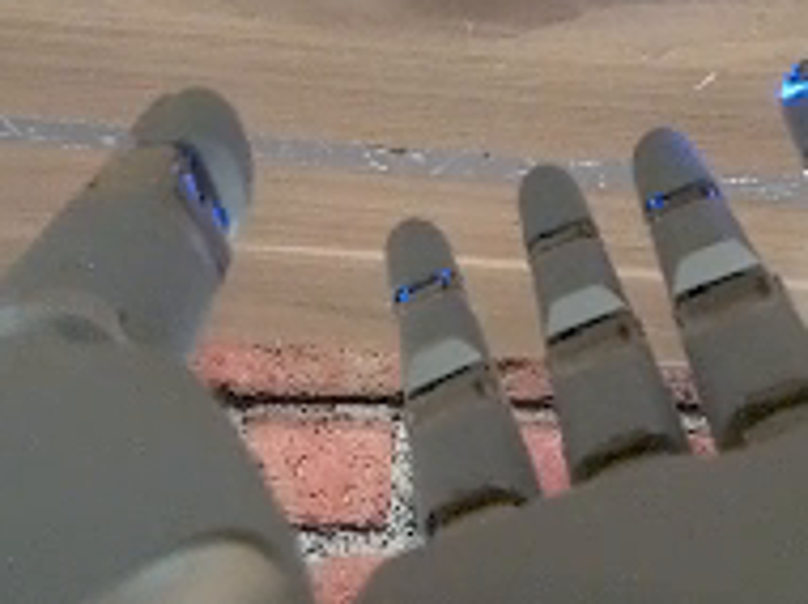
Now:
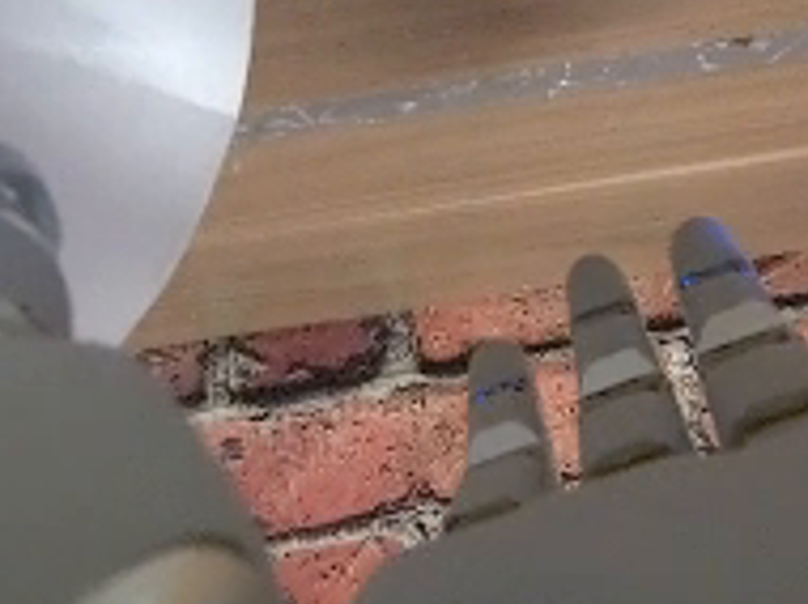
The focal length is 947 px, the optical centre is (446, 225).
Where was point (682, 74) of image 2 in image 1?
[355, 167]
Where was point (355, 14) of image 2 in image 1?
[38, 49]
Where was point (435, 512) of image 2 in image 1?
hidden
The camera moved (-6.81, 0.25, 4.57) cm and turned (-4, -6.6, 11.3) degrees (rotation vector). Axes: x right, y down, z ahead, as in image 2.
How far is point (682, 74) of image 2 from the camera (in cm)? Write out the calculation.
Match in image 1: (355, 167)
Lens distortion: small, but non-square pixels can throw off triangulation
Depth ≈ 27.6 cm
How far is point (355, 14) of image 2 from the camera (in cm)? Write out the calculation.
Match in image 1: (38, 49)
Lens distortion: small, but non-square pixels can throw off triangulation
Depth ≈ 22.1 cm
